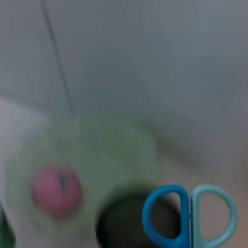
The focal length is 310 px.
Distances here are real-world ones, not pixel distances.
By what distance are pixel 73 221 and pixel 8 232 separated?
9.3cm

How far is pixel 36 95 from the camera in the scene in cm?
63.3

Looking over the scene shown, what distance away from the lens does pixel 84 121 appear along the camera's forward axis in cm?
56.0

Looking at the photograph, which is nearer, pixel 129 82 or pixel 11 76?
pixel 129 82

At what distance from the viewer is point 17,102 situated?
2.279 feet

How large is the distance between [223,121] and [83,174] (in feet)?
0.782

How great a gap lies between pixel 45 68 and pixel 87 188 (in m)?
0.231

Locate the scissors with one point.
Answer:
(190,214)

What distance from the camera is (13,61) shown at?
0.615 meters

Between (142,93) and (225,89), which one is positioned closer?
(225,89)

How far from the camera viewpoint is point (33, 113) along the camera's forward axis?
2.225 ft

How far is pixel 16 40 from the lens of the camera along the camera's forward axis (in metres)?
0.570

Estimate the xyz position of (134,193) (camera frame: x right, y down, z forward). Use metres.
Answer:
(0.012, 0.078, 0.348)

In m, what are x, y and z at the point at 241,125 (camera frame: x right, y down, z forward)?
(0.145, 0.002, 0.398)

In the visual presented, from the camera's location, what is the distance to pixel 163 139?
1.593 feet

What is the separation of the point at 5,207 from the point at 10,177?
0.066 metres

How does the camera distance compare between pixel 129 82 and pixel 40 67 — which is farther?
pixel 40 67

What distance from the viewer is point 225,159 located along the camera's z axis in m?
0.439
